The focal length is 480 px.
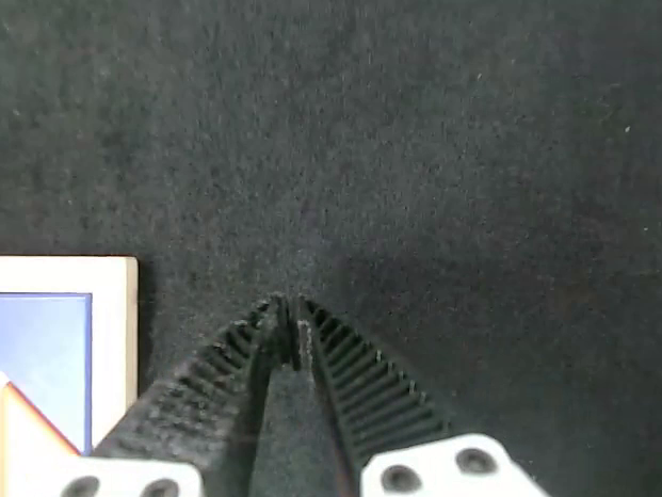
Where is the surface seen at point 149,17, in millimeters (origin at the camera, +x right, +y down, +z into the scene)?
(-58, -73, 154)

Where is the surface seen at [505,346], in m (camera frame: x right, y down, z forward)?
(0.054, 0.030, 0.151)

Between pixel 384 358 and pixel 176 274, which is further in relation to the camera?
pixel 176 274

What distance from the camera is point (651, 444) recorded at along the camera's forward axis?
150 mm

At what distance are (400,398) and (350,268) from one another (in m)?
0.06

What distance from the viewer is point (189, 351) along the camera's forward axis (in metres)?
0.15

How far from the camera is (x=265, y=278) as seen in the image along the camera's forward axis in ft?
0.50

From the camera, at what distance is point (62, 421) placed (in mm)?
142

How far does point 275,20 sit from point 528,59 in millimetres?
80

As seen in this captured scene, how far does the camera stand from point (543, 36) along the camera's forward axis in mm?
153

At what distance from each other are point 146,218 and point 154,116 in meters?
0.03

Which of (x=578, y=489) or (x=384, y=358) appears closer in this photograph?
(x=384, y=358)

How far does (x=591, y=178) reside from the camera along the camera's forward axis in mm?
152

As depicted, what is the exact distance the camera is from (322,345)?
0.367 ft

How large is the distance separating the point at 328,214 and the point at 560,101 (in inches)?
3.16

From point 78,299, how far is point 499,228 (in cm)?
13.0

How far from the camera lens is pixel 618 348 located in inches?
5.93

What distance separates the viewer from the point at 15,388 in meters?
0.14

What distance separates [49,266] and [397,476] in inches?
4.76

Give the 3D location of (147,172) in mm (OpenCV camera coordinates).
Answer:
(-58, -24, 152)

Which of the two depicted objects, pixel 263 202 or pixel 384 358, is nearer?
pixel 384 358
